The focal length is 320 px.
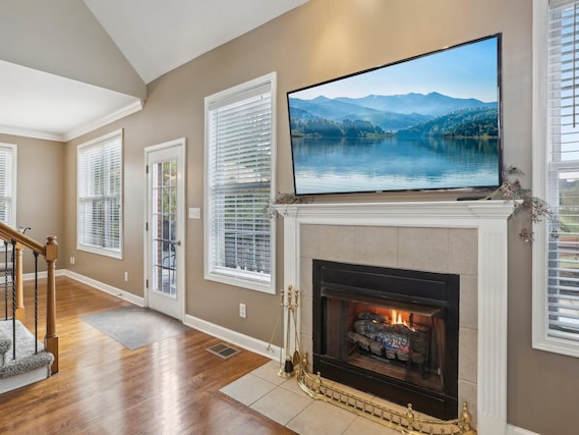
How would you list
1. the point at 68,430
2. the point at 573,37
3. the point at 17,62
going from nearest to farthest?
the point at 573,37 → the point at 68,430 → the point at 17,62

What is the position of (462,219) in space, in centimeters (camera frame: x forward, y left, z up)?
(182, -100, -1)

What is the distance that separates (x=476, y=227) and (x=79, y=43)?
4.45 m

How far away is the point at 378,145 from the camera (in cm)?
213

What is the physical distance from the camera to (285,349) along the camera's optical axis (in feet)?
8.51

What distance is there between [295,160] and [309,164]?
140mm

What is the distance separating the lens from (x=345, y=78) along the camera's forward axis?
7.29 feet

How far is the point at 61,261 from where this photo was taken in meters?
6.42

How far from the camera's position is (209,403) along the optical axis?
215 cm

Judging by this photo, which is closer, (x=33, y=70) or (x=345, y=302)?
(x=345, y=302)

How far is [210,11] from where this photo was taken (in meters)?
3.04

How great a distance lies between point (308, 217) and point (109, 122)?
4191 millimetres

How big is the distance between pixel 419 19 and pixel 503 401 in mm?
2311

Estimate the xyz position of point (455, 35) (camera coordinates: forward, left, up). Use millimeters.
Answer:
(1897, -1000, 1096)

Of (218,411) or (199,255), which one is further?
(199,255)

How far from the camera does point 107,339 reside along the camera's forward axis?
3.22 meters

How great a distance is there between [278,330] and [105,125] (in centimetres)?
447

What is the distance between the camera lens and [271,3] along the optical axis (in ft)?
8.93

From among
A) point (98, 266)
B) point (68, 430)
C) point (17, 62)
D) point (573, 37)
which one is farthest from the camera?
point (98, 266)

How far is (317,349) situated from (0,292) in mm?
5325

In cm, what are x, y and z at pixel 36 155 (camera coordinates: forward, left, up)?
(610, 473, 116)

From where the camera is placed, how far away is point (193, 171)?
3.58 meters

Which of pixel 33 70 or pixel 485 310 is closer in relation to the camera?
pixel 485 310
